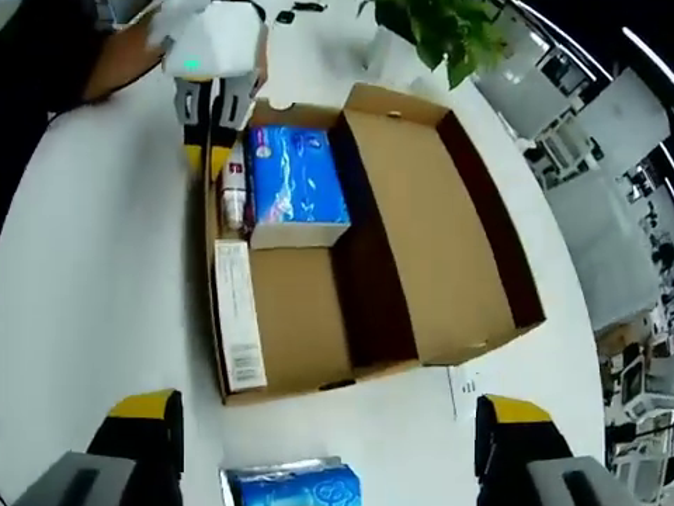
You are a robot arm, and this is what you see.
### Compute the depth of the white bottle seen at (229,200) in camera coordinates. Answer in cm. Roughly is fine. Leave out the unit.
29

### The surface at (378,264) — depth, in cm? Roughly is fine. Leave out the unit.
27

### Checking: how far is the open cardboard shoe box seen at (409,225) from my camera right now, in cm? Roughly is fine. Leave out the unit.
28

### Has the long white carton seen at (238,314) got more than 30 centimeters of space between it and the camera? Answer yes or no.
no

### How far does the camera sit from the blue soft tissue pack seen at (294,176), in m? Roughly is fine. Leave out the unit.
0.30

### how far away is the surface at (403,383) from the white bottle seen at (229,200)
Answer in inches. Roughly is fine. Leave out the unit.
11

